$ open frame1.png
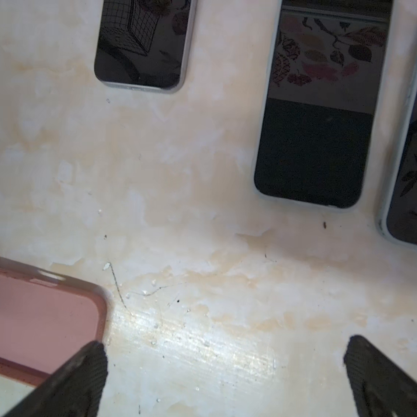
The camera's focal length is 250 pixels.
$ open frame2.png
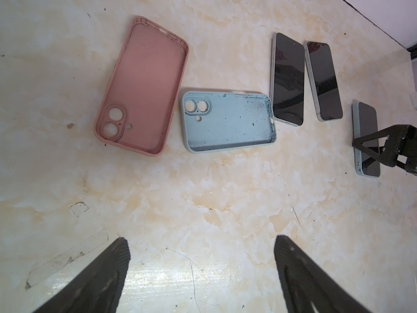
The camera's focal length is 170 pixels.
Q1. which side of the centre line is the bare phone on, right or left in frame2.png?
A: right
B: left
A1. A

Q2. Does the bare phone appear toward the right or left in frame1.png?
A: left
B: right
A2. A

